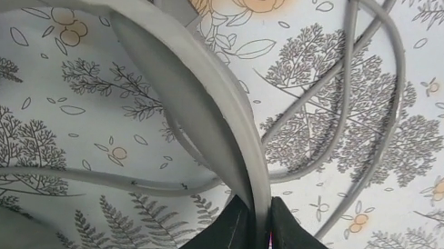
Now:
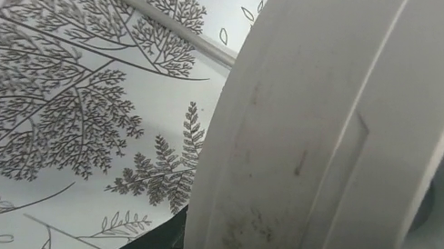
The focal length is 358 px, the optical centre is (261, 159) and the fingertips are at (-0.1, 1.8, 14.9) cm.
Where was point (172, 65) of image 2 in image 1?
[51, 188]
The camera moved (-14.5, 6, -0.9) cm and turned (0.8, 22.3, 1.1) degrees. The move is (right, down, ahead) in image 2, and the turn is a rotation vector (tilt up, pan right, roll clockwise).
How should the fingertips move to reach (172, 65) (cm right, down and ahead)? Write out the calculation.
In image 1: (51, 188)
Lens distortion: small
With the camera's turn undone = (51, 188) rotated by (-0.8, -22.3, -1.1) degrees = (-208, 214)
Shift in x = -208 - 172 = -380 px
Pixels from centre = -208 - 261 = -469 px
Depth = (focal length × move right - pixels from centre × move ahead) / shift = (358 × (-14.5) - (-469) × (-0.9)) / (-380) = (-5191 - 422.1) / (-380) = -5613.1 / (-380) = 14.8 cm
Right of the camera = (x - centre x) × depth / focal length = (172 - 261) × 14.8 / 358 = -3.7 cm
Down from the camera = (y - centre y) × depth / focal length = (65 - 159) × 14.8 / 358 = -3.9 cm
Offset = (right, down, depth) - fingertips = (-3.7, -3.9, 14.8) - (-0.1, 1.8, 14.9) = (-3.6, -5.7, -0.1) cm
Would closing now pinch that exact spot? no
